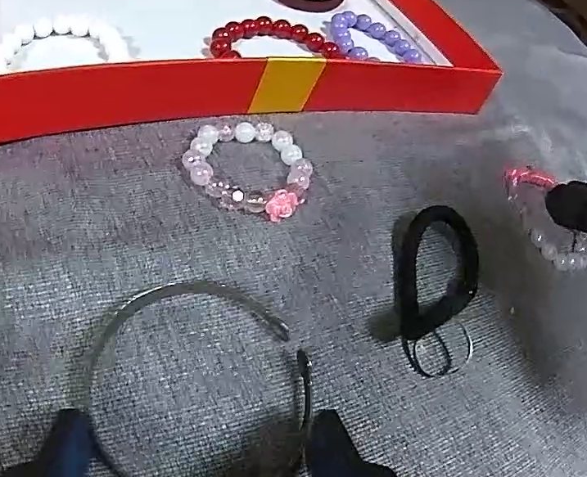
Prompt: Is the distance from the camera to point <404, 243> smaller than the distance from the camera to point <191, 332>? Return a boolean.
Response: False

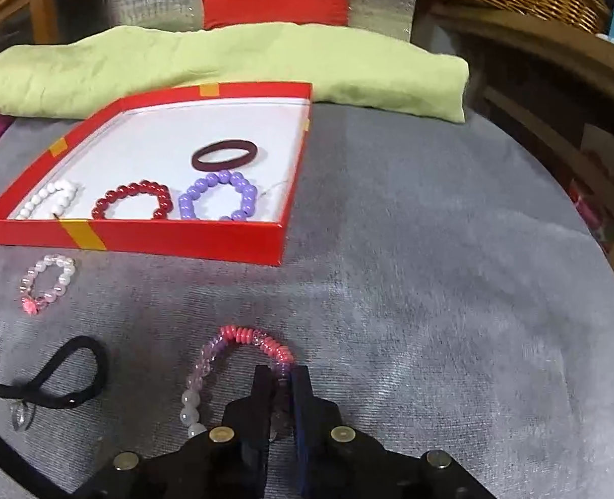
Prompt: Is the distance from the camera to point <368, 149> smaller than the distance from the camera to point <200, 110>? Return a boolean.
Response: True

